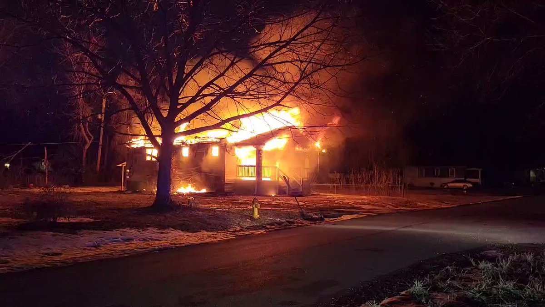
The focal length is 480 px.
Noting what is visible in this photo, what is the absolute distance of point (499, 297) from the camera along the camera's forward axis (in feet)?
18.9

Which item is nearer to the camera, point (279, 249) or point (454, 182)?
point (279, 249)

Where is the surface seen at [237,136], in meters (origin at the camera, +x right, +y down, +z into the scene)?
(-1.98, -0.97, 27.08)

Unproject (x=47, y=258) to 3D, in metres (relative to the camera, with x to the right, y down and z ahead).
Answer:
(-4.02, 1.87, 8.59)

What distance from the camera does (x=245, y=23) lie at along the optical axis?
13.9 meters

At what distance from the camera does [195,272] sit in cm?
752

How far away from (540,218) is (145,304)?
1708 cm

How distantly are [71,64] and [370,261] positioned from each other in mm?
14416

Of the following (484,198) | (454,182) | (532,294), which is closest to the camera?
(532,294)

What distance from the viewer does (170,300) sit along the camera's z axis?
5934 mm

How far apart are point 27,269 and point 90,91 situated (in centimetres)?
769

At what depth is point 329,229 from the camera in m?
13.1

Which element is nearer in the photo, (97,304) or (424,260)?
(97,304)

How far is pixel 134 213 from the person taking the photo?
574 inches

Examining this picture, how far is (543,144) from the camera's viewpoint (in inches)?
2219

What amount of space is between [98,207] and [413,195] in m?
22.3

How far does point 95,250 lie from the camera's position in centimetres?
948

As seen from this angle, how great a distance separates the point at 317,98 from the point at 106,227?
11009mm

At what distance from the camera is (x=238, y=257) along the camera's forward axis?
885 centimetres

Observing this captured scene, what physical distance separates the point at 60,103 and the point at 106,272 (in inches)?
691

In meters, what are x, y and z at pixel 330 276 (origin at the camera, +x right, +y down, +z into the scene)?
(0.89, 1.88, 7.36)

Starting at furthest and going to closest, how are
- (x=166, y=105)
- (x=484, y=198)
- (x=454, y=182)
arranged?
(x=454, y=182)
(x=484, y=198)
(x=166, y=105)
